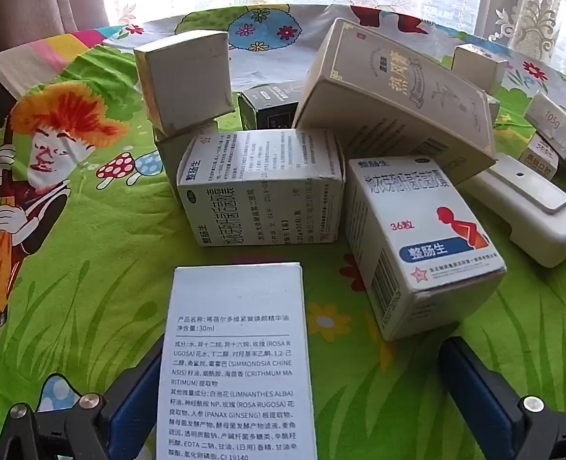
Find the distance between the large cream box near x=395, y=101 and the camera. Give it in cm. 11.2 cm.
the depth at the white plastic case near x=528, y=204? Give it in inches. 4.9 in.
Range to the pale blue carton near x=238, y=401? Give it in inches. 2.7 in.
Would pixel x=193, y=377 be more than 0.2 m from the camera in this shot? No.
